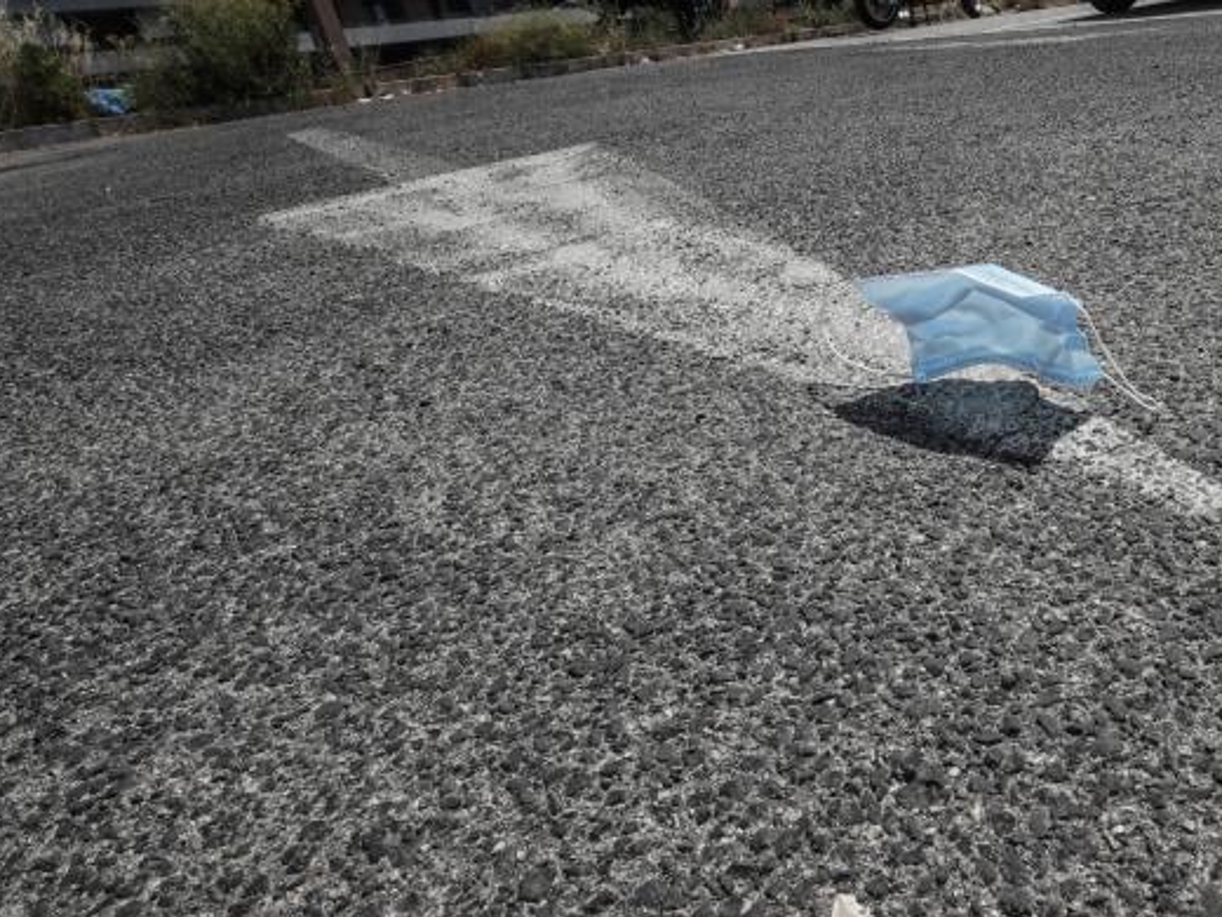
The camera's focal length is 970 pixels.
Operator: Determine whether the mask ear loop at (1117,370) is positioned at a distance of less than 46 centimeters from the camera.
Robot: nope
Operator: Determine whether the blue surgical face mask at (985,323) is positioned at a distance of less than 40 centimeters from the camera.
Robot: nope
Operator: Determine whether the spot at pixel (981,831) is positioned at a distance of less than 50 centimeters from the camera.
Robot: yep
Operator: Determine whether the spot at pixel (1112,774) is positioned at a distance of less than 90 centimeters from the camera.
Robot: yep
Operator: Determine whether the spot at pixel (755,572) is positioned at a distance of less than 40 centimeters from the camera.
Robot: nope
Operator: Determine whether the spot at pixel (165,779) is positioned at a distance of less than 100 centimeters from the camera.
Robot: yep
